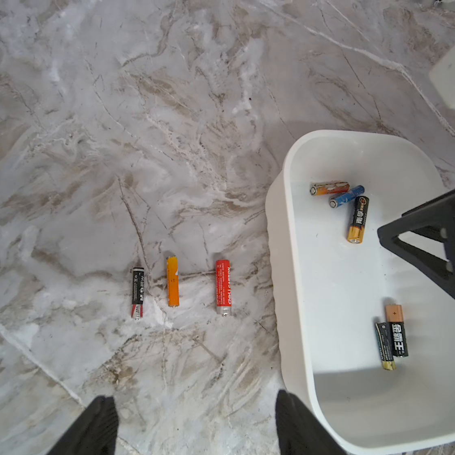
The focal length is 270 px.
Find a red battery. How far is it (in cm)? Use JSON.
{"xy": [221, 266], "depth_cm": 25.6}
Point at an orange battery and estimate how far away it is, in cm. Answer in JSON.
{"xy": [173, 280], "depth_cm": 24.7}
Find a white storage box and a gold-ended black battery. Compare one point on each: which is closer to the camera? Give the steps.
White storage box: pixel (384, 412), depth ≈ 25.5 cm
Gold-ended black battery: pixel (362, 202), depth ≈ 29.8 cm
Comparison: 25.5 < 29.8
Closer to the camera: white storage box
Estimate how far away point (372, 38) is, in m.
0.37
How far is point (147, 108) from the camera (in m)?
0.28
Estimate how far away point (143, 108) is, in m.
0.28
